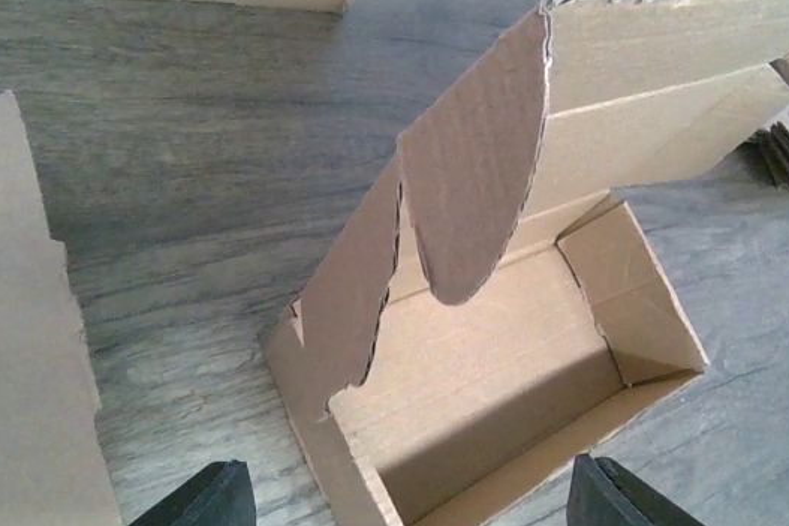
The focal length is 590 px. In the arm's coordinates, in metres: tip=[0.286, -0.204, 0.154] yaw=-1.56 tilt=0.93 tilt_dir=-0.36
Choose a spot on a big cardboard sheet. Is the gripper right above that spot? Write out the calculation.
Big cardboard sheet: at (18, 493)
Where the gripper would land: (240, 519)
Offset right in the picture ≈ -0.070 m
Offset up in the picture ≈ 0.006 m
Picture right, in the arm's axes = (cos(yaw), sin(yaw)) = (cos(-1.56), sin(-1.56)) = (0.011, -1.000)
Picture up, in the arm's axes = (-sin(yaw), cos(yaw)) = (1.000, 0.011)
Move = offset right × picture right + offset up × picture up = -0.070 × (0.011, -1.000) + 0.006 × (1.000, 0.011) = (0.005, 0.070) m
Target = tip + move = (0.286, -0.204) + (0.005, 0.070) = (0.291, -0.134) m
Distance to move = √(0.005² + 0.070²) = 0.070 m
Lined up (within 0.02 m)? 0.070 ≥ 0.02, so no
